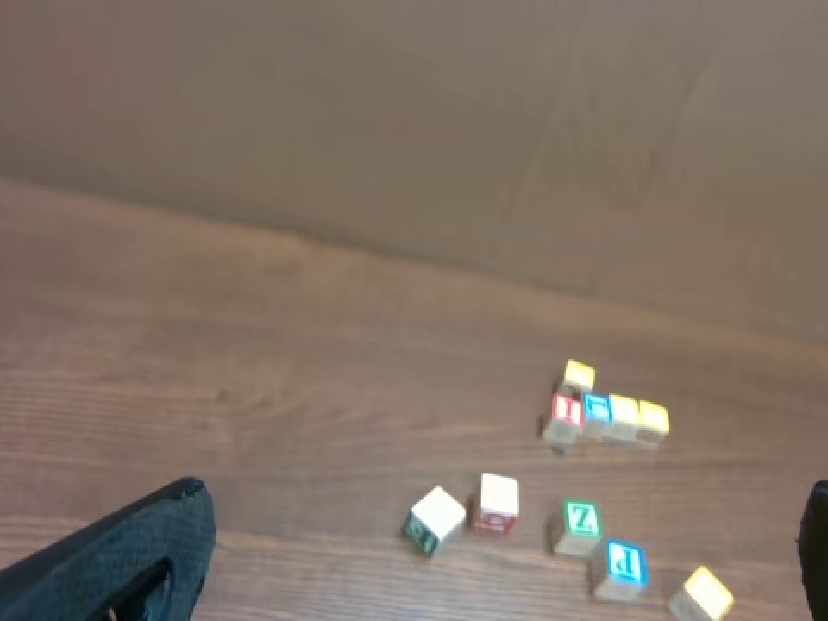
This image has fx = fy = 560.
In a top-to-bottom list of what's in the photo, would the red-lettered cube located at (499, 494) be placed ahead of the yellow block located at (706, 589)? -> Yes.
From this camera angle, which side of the yellow block located at (706, 589) should you search to find the red-lettered cube located at (499, 494): right or left? -> Left.
